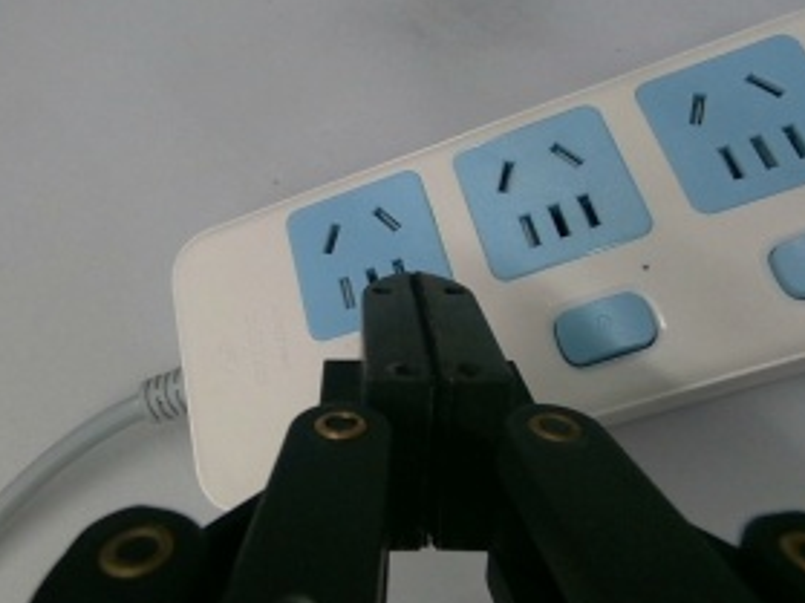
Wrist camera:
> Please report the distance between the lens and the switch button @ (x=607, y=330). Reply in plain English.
From the lens, the switch button @ (x=607, y=330) is about 12.2 centimetres away.
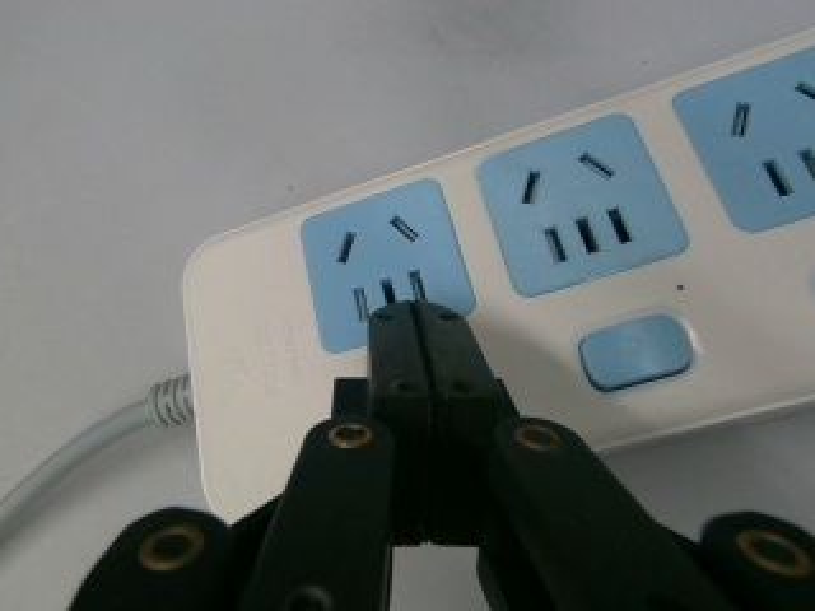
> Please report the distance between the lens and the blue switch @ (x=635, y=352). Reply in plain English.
From the lens, the blue switch @ (x=635, y=352) is about 10.1 centimetres away.
